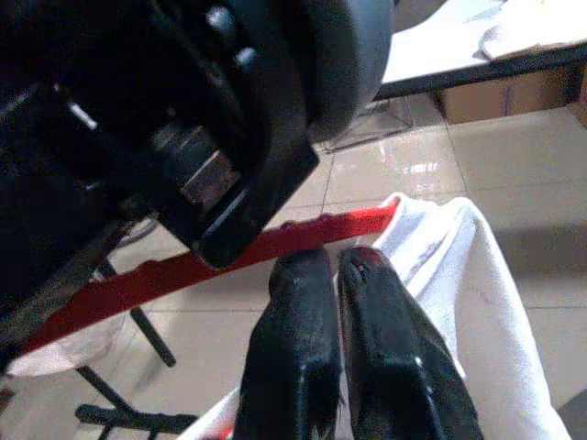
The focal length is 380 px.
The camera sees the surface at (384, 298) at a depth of 0.07m.
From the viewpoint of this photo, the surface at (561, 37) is 0.43m away.
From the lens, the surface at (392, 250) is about 0.11m away.
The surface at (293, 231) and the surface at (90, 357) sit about 0.73m from each other.
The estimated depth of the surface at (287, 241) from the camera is 0.08m.
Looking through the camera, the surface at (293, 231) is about 0.08m away.
